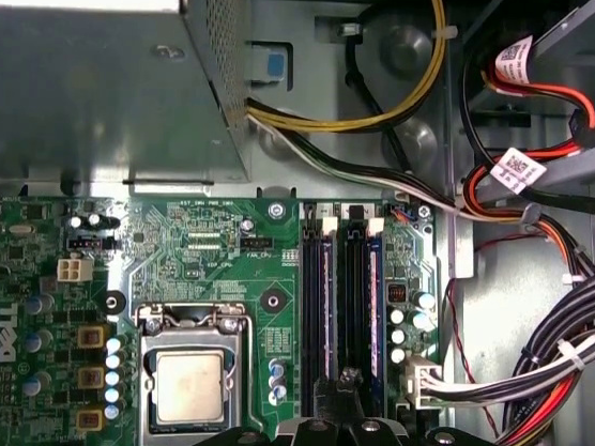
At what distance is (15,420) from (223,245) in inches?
4.82

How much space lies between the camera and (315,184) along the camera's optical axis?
218 millimetres

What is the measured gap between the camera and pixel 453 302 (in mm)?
219

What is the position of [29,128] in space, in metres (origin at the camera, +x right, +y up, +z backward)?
(-0.079, 0.028, -0.127)

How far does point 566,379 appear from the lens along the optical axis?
0.502 ft

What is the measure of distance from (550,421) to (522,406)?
0.01 meters

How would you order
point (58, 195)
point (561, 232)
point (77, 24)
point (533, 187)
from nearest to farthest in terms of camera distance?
1. point (77, 24)
2. point (533, 187)
3. point (561, 232)
4. point (58, 195)

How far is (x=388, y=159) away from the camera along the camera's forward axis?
22.2 cm

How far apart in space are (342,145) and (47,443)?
199 mm

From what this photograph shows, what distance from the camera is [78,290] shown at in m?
0.20

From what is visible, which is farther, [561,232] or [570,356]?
[561,232]

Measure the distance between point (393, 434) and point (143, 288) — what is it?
139 mm

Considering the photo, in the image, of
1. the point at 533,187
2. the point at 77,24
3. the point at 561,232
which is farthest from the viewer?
the point at 561,232

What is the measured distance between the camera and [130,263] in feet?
0.66

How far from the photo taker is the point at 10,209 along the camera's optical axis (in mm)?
202

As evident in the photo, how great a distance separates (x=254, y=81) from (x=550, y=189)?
14.9 centimetres

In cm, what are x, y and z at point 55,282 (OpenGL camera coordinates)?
(-11.0, -2.7, -19.4)

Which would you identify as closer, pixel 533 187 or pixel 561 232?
pixel 533 187

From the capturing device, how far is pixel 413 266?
20.7cm

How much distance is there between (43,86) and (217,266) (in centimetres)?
12.2

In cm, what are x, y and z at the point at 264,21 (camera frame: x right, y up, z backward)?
(-1.7, 10.6, -22.5)

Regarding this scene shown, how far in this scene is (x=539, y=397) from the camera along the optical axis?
15.6 cm

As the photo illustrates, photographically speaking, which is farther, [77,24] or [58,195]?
[58,195]
